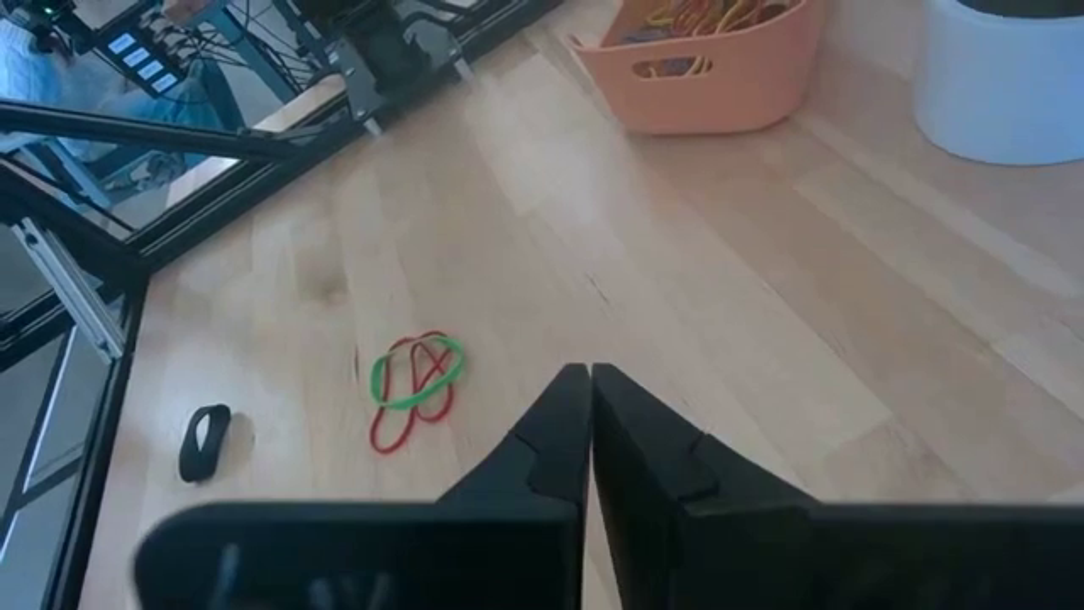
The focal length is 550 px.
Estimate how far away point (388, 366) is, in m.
0.359
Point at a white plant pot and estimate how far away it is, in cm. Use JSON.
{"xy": [1000, 75], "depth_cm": 23.4}
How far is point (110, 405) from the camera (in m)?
0.469
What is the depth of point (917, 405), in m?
0.222
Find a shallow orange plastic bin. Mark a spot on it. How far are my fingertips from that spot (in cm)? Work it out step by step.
Where the fingertips would meet: pixel (592, 396), depth ≈ 10.9 cm
Shallow orange plastic bin: pixel (724, 100), depth ≈ 32.4 cm
Forward = object depth - fingertip depth = 32.4 - 10.9 = 21.5 cm
Right of the fingertips ≈ 9.9 cm
Down from the fingertips ≈ -13.8 cm
Distance = √(forward² + right² + down²) = √(21.5² + 9.9² + (-13.8)²) = 27.4 cm
